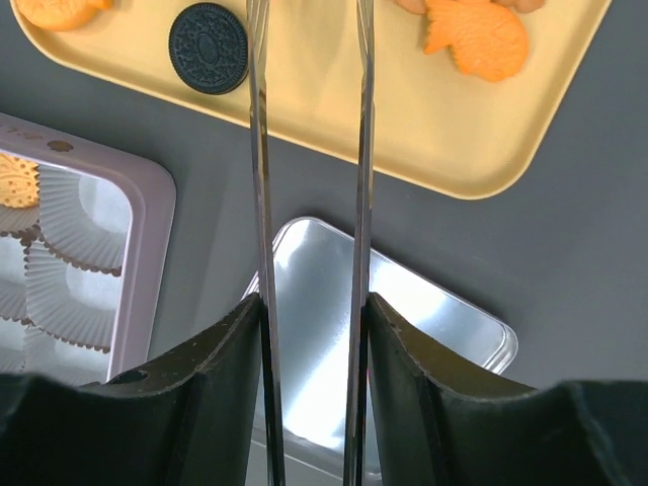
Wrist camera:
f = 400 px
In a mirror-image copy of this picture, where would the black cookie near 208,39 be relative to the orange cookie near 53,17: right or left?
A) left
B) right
A
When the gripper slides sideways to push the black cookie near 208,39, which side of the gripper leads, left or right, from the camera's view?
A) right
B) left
B
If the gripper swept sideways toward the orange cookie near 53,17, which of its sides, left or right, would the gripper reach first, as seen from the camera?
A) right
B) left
A
